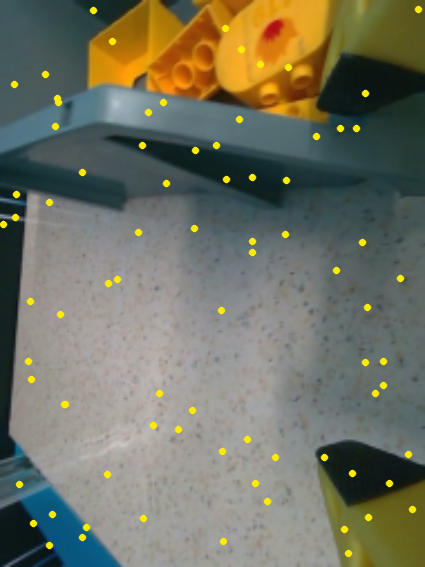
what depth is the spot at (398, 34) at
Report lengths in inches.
roughly 2.5 inches
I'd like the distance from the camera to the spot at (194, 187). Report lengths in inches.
roughly 8.1 inches
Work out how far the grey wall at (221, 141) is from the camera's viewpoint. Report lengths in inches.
roughly 3.6 inches
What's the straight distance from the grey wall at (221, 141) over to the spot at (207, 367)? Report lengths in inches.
roughly 5.9 inches
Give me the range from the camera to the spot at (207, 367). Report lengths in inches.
roughly 8.4 inches
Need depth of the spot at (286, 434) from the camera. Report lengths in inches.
roughly 7.0 inches
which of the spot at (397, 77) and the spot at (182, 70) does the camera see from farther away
the spot at (182, 70)
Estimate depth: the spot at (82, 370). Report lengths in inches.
roughly 12.2 inches
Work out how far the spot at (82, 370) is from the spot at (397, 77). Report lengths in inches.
roughly 12.1 inches
